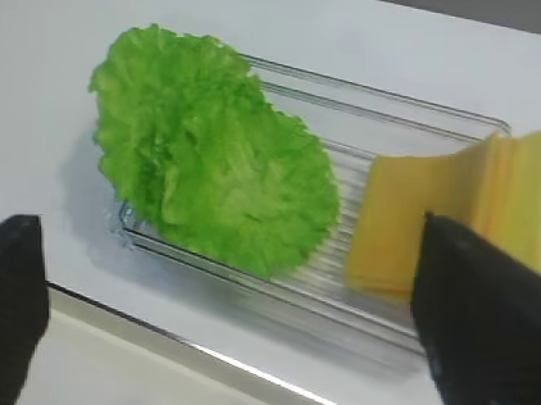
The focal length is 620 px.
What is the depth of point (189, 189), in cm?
35.8
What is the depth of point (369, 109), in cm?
44.1
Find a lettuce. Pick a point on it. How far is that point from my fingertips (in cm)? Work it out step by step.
Where the fingertips would meet: at (230, 262), depth ≈ 12.2 cm
Lettuce: at (227, 173), depth ≈ 37.9 cm
Ahead = object depth - fingertip depth = 37.9 - 12.2 = 25.7 cm
Right of the fingertips ≈ -0.3 cm
Down from the fingertips ≈ -0.1 cm
Straight-line distance = √(ahead² + right² + down²) = √(25.7² + (-0.3)² + (-0.1)²) = 25.7 cm
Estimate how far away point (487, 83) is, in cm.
44.6
